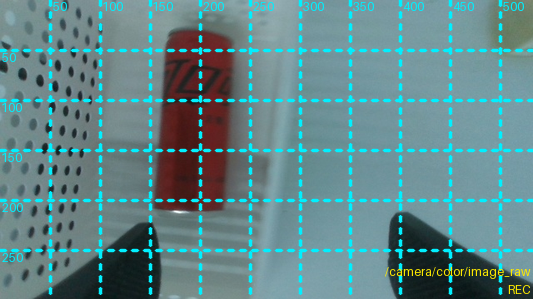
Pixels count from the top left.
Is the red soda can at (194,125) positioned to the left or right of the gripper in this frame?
Left, no doubt.
